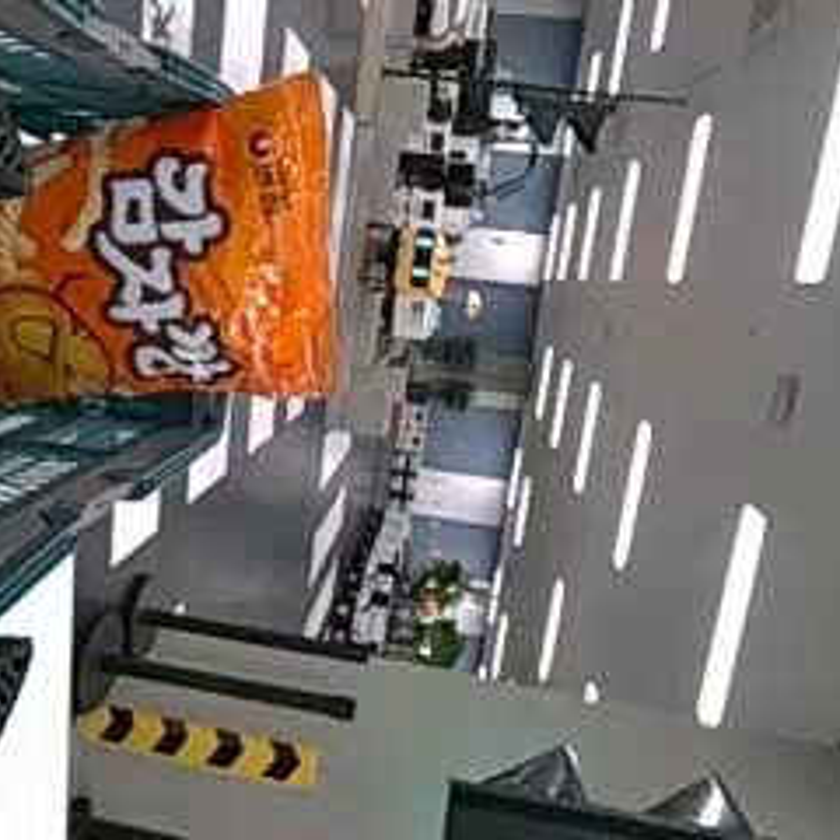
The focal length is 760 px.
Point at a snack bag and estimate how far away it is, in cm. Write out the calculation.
Pixel: (131, 281)
Edges: (102, 135), (169, 389)
Size in the image = sqrt((169 - 102)^2 + (389 - 135)^2) = 263 px
Physical size ≈ 13.5 cm
Depth = focal length * physical size / size in the image = 760 * 13.5 / 263 = 39.0 cm
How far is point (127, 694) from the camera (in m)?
2.629
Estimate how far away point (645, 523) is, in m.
5.740
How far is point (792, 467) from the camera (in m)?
3.540
